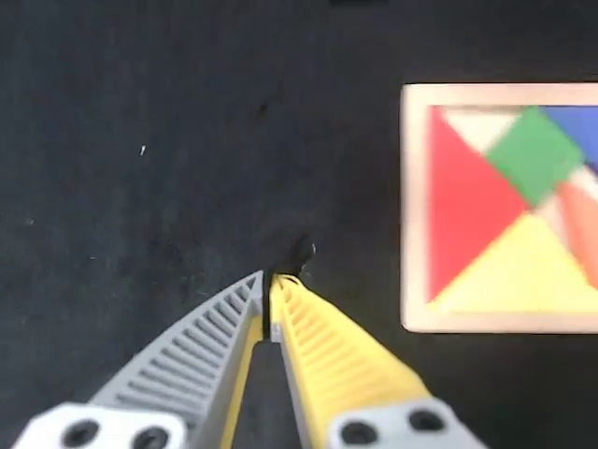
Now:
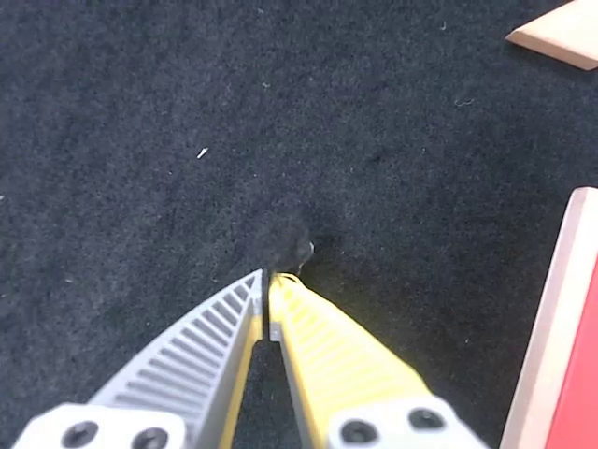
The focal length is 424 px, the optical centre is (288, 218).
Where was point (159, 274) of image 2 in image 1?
[146, 239]
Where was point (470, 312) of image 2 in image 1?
[356, 199]
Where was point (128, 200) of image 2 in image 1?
[110, 199]
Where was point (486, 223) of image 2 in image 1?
[349, 135]
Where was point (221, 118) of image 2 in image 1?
[147, 125]
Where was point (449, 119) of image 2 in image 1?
[302, 70]
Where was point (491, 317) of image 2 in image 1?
[371, 198]
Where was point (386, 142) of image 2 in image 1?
[263, 103]
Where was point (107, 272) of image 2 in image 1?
[115, 248]
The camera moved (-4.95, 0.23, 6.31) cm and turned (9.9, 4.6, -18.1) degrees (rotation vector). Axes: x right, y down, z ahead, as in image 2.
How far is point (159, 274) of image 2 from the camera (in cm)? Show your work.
In image 1: (146, 239)
Lens distortion: small
Corrected for the turn = (146, 239) rotated by (-9.9, -4.6, 18.1) degrees = (94, 261)
Shift in x = 94 - 159 = -65 px
Pixels from centre = 94 - 288 = -194 px
Depth = (focal length * move right - pixels from centre * move ahead) / shift = (424 * (-4.95) - (-194) * 6.31) / (-65) = (-2098.8 - (-1224.14)) / (-65) = -874.66 / (-65) = 13.5 cm
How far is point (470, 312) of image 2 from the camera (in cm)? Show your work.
In image 1: (356, 199)
Lens distortion: small
Corrected for the turn = (356, 199) rotated by (-9.9, -4.6, 18.1) degrees = (313, 288)
Shift in x = 313 - 470 = -157 px
Pixels from centre = 313 - 288 = 25 px
Depth = (focal length * move right - pixels from centre * move ahead) / shift = (424 * (-4.95) - 25 * 6.31) / (-157) = (-2098.8 - 157.75) / (-157) = -2256.55 / (-157) = 14.4 cm
